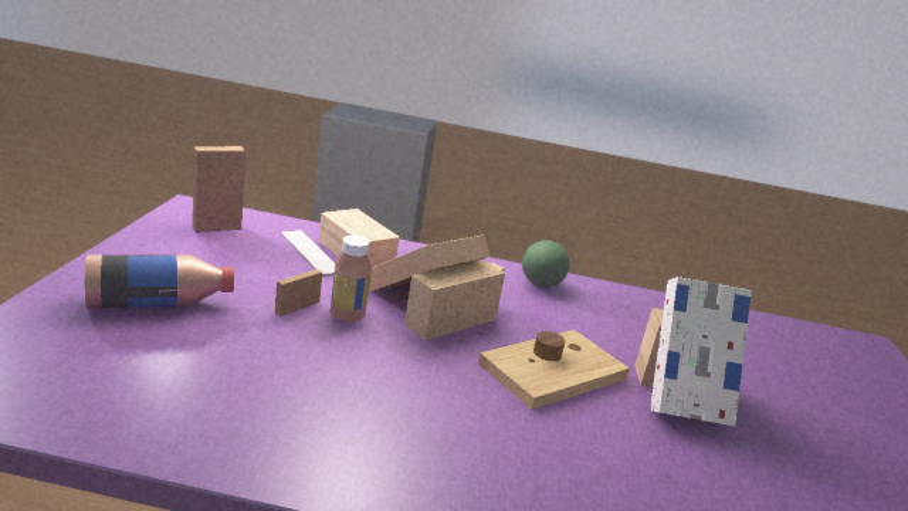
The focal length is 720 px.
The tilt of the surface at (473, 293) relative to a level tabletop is 90 deg.
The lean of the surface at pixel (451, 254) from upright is 37 deg.
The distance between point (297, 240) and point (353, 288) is 9 inches.
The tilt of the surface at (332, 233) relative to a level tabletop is 89 deg.
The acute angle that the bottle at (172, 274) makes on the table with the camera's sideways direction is 21 deg.
